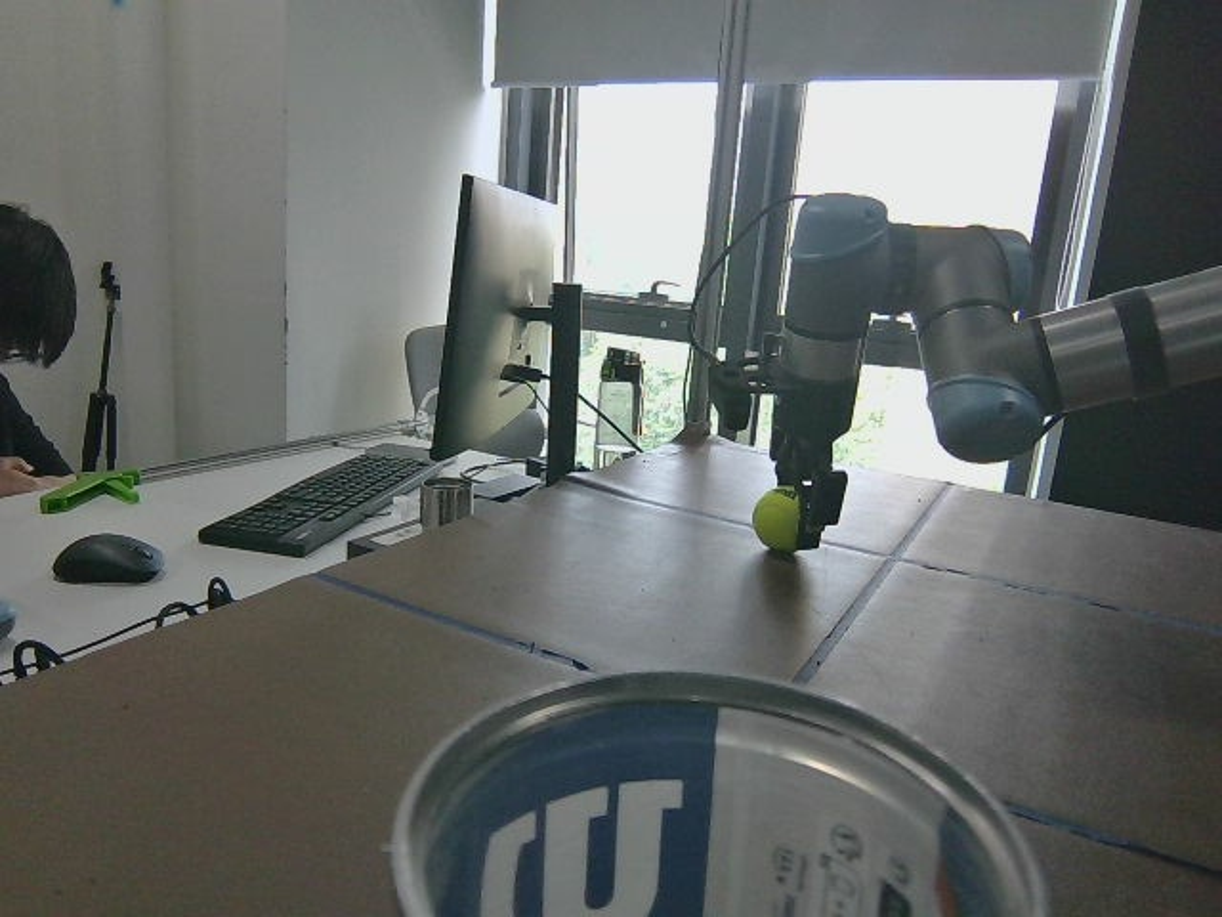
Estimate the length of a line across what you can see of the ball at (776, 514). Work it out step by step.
True size ≈ 6.0 cm
Opposite edges: (776, 488), (776, 549)
Size in the image = 549 − 488 = 61 px
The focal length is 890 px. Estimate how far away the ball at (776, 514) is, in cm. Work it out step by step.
Distance from the camera = focal length × true size ÷ size in the image = 890 × 6.0 ÷ 61 = 87.5 cm
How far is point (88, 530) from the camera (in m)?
1.083
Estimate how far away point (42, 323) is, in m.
1.233
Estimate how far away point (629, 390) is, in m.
1.375
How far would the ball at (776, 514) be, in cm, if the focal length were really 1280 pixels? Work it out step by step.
Distance from the camera = focal length × true size ÷ size in the image = 1280 × 6.0 ÷ 61 = 125.9 cm
